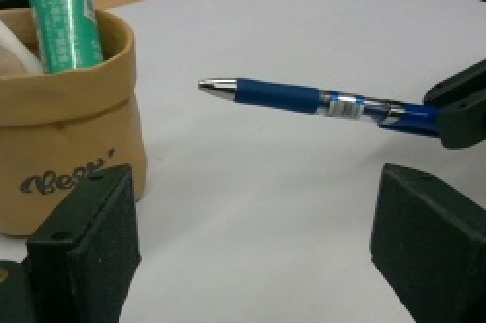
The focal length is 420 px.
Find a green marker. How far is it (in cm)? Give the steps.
Pixel: (51, 6)
Endpoints: (38, 28), (94, 20)
Size in pixels = sqrt((94 - 38)**2 + (28 - 20)**2) = 57 px
Real size ~ 2.2 cm
Distance from the camera = focal length * real size / size in pixels = 420 * 2.2 / 57 = 16.2 cm
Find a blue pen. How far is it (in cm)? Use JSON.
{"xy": [397, 115], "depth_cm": 19.8}
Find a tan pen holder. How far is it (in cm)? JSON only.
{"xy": [51, 129], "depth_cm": 15.7}
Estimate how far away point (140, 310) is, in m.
0.170
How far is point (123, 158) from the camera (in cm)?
18.5
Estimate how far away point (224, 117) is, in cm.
27.4
